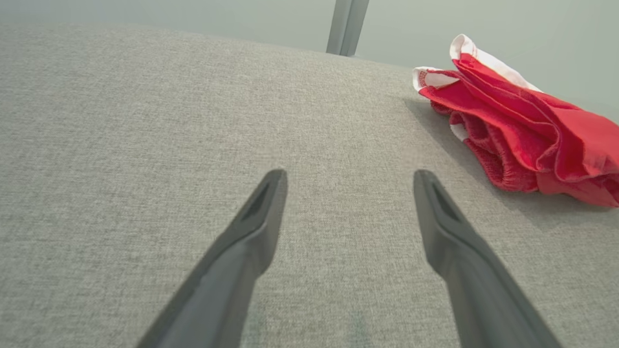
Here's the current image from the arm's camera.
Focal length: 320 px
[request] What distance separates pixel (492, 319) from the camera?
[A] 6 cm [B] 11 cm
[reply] A
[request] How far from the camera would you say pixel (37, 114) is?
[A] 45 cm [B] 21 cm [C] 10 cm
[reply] B
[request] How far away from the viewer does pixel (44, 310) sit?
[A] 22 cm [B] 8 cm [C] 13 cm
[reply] C
